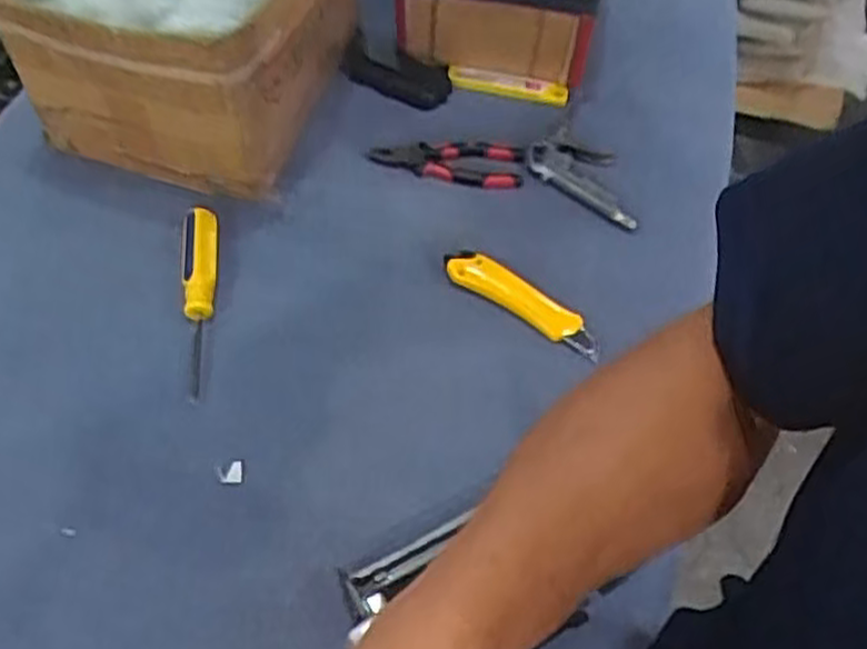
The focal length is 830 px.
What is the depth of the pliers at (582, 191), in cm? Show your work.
Edges: (526, 156), (637, 221)
True size parallel to the image plane ≈ 12.6 cm
Size in pixels = √((637 − 526)² + (221 − 156)²) = 129 px
Depth = focal length × true size ÷ size in pixels = 830 × 12.6 ÷ 129 = 81.1 cm
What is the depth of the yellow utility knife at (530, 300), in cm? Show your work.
Edges: (444, 257), (597, 347)
True size parallel to the image plane ≈ 16.1 cm
Size in pixels = √((597 − 444)² + (347 − 257)²) = 178 px
Depth = focal length × true size ÷ size in pixels = 830 × 16.1 ÷ 178 = 75.1 cm
